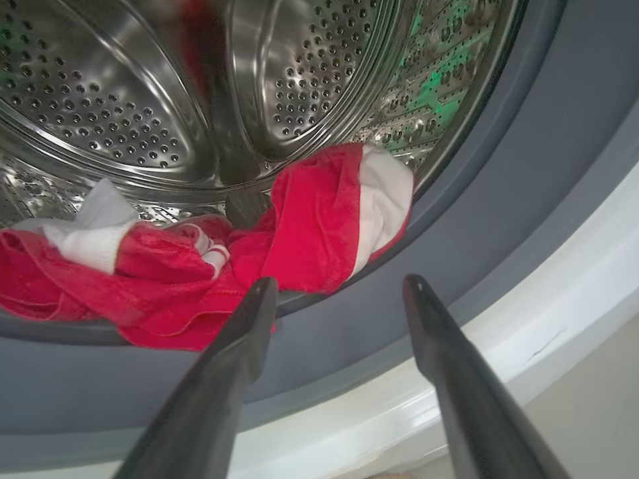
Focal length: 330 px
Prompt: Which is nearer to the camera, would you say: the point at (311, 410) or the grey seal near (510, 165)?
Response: Pretty sure it's the grey seal near (510, 165).

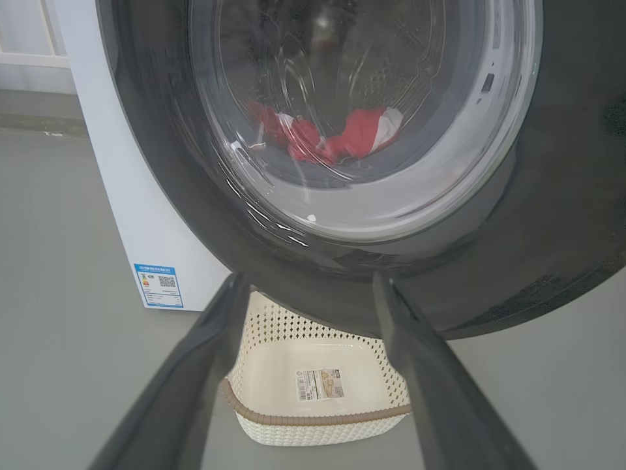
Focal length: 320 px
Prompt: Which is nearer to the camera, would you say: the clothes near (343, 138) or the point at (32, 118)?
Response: Pretty sure it's the clothes near (343, 138).

